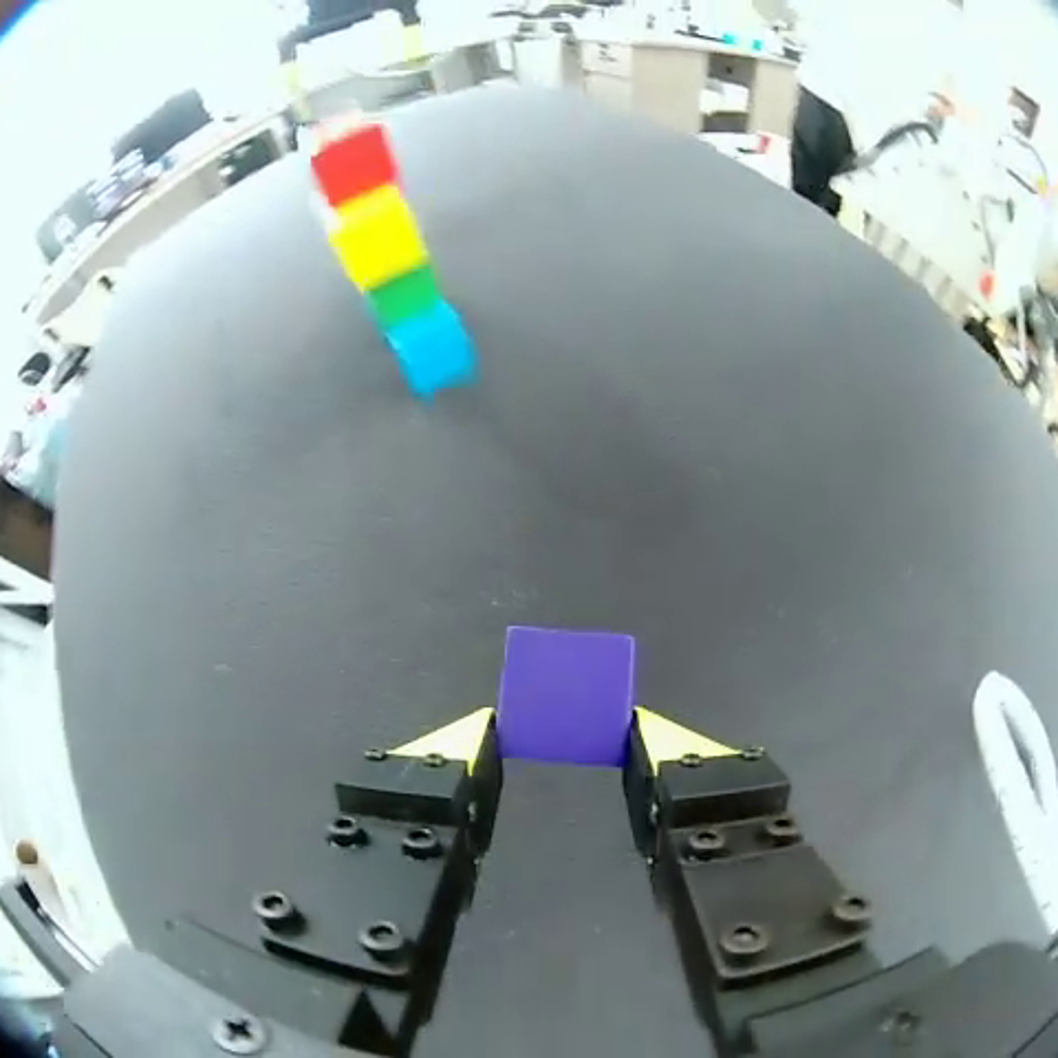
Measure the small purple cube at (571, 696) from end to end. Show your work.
Actual size ~ 3.1 cm
Opposite edges: (500, 691), (632, 701)
Size in pixels = sqrt((632 - 500)**2 + (701 - 691)**2) = 132 px
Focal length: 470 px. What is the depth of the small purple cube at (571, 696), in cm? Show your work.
Depth = focal length * actual size / size in pixels = 470 * 3.1 / 132 = 11.0 cm
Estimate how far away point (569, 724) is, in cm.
10.0
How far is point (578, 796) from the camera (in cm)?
14.0
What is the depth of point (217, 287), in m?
0.28
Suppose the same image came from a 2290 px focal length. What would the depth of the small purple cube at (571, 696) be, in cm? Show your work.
Depth = focal length * actual size / size in pixels = 2290 * 3.1 / 132 = 53.8 cm
